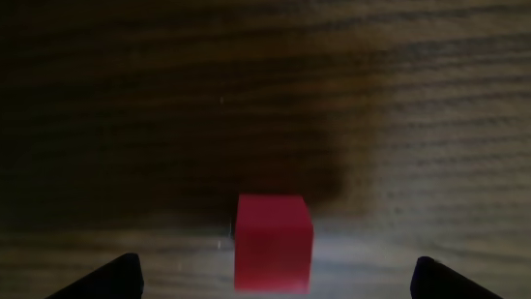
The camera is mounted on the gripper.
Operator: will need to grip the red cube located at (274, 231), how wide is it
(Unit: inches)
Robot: 1.0 in
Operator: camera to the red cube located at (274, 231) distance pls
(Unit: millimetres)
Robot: 100 mm
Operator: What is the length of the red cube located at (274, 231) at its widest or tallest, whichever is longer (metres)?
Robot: 0.036 m
